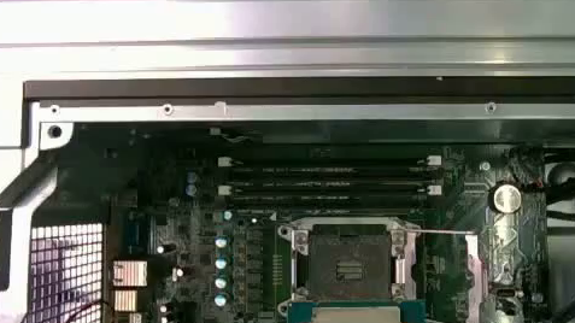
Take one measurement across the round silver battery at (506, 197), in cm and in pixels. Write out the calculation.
Actual size ≈ 2.2 cm
Edges: (506, 183), (506, 213)
Apparent size = 213 - 183 = 30 px
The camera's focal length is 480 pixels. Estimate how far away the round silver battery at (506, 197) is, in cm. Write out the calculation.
Depth = focal length · actual size / apparent size = 480 · 2.2 / 30 = 35.2 cm
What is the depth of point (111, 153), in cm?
26.9
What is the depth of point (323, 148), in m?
0.350
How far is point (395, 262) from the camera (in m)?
0.338
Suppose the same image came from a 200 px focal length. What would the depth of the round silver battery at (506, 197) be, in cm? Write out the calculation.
Depth = focal length · actual size / apparent size = 200 · 2.2 / 30 = 14.7 cm
